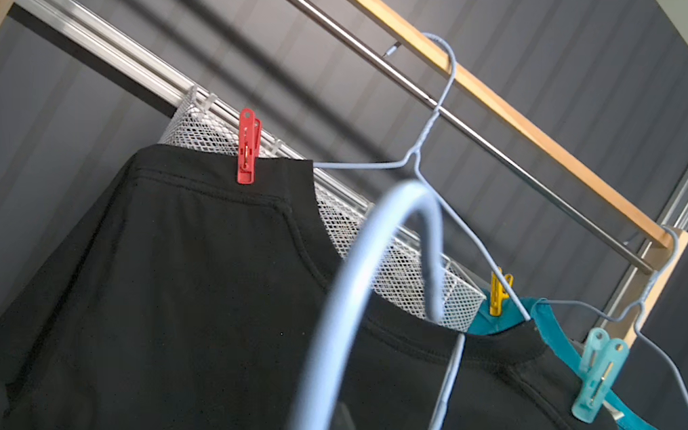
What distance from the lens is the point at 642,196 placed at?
2.596 feet

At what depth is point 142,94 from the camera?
0.449m

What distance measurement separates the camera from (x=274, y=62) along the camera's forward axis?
1.620 feet

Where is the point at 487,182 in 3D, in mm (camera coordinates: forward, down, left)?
(662, -46, -200)

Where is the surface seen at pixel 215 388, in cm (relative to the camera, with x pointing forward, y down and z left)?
(34.3, 11.8, 9.5)

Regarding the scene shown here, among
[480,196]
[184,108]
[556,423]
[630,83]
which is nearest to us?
[556,423]

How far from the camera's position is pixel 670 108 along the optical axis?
29.87 inches

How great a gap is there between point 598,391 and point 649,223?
0.217 meters

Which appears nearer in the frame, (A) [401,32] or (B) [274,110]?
(A) [401,32]

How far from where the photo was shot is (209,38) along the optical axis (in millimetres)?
460

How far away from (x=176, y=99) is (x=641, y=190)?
29.33 inches

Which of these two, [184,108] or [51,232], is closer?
[184,108]

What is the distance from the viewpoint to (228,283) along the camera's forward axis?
13.51 inches

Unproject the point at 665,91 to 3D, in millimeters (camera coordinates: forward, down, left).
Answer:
(743, -187, -504)

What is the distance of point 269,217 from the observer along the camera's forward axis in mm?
343

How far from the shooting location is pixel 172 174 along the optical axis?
0.352 m

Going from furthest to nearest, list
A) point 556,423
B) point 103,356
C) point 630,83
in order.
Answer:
point 630,83 → point 103,356 → point 556,423

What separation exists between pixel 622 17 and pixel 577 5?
0.292 feet

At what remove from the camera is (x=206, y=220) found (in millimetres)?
349

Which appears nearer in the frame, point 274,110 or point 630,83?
point 274,110

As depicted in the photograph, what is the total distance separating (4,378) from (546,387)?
38.7cm

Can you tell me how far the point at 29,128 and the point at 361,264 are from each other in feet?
1.506

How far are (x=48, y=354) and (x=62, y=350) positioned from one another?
0.040ft
